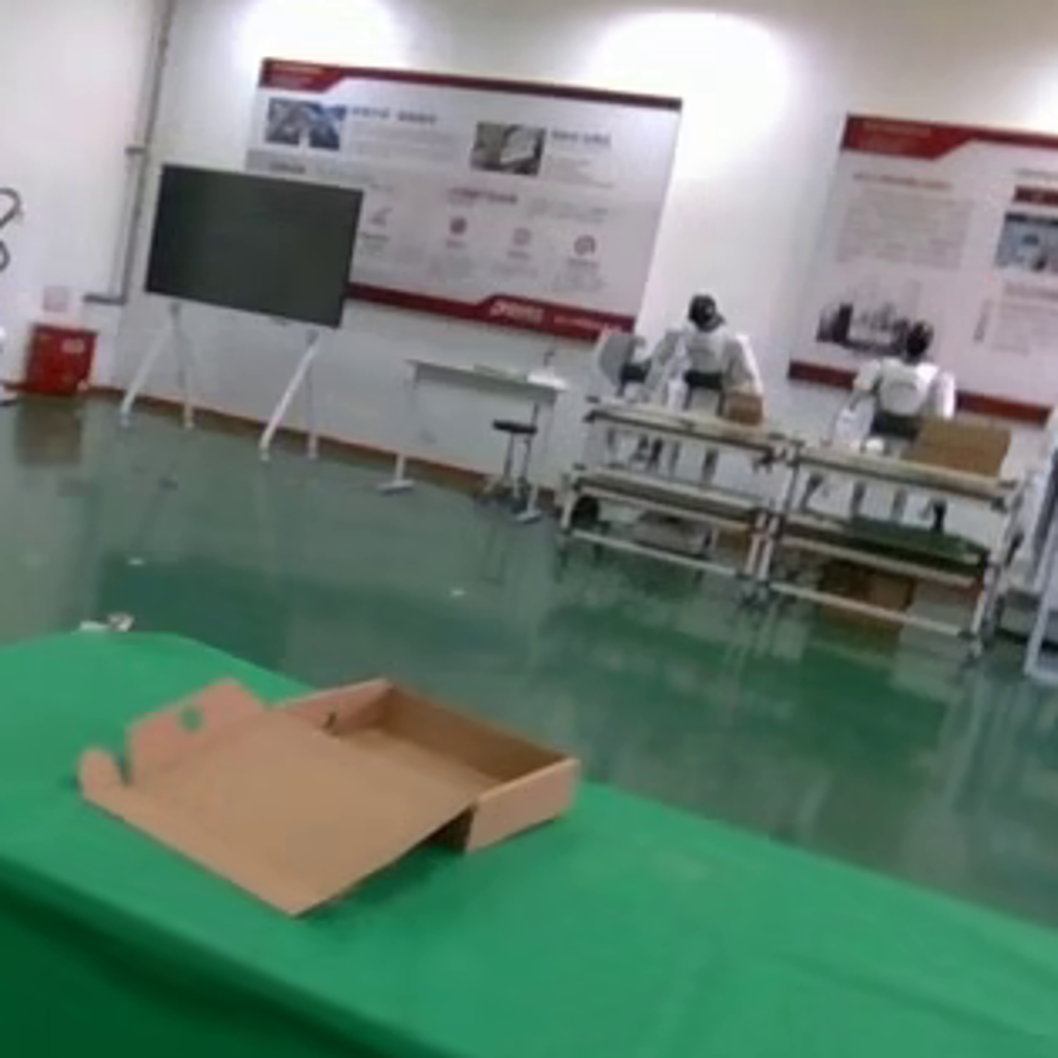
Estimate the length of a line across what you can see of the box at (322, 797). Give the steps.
True size ≈ 45.2 cm
Endpoints: (89, 797), (572, 797)
Size in the image = 572 − 89 = 483 px
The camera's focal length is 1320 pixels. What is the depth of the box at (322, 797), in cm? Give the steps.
Distance = focal length × true size ÷ size in the image = 1320 × 45.2 ÷ 483 = 123.5 cm
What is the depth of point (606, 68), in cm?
854.2
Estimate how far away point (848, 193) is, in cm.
797.9
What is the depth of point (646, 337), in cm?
850.4
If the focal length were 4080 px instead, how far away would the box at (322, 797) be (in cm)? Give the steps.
Distance = focal length × true size ÷ size in the image = 4080 × 45.2 ÷ 483 = 381.8 cm
